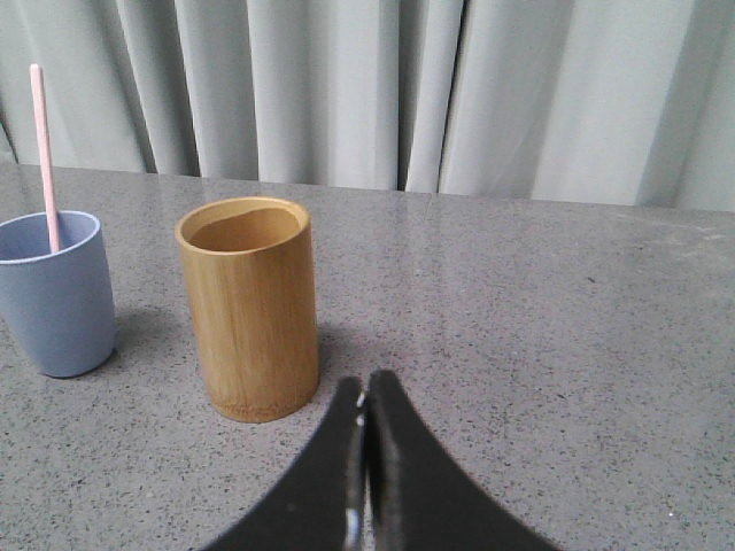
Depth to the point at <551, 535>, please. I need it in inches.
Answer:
11.9
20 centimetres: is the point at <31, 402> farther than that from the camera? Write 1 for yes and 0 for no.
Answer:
1
